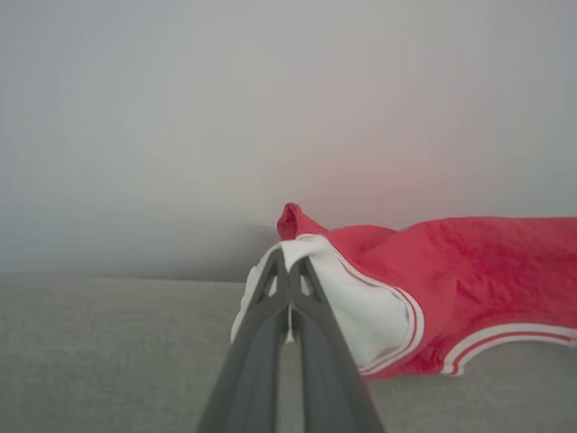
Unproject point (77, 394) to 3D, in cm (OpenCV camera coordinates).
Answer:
(-12.5, 10.6, 17.3)

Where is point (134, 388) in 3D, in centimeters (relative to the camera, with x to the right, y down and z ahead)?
(-9.4, 10.6, 18.1)

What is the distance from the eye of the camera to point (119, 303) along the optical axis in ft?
0.738

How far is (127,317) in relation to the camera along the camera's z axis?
0.711ft

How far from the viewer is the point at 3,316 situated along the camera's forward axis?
0.658 feet

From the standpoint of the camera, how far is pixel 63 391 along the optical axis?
0.173 metres

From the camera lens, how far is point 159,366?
193 millimetres

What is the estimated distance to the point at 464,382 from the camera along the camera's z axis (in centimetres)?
22.1

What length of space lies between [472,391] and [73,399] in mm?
269

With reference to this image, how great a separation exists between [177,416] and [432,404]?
0.170 meters

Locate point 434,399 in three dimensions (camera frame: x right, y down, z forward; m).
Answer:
(0.104, 0.131, 0.207)

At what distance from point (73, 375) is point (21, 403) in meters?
0.028

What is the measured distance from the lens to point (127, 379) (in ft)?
0.603

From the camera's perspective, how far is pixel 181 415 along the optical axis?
17.4cm

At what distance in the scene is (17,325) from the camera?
0.645ft

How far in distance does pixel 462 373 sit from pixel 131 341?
0.249 m

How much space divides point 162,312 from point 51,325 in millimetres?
72
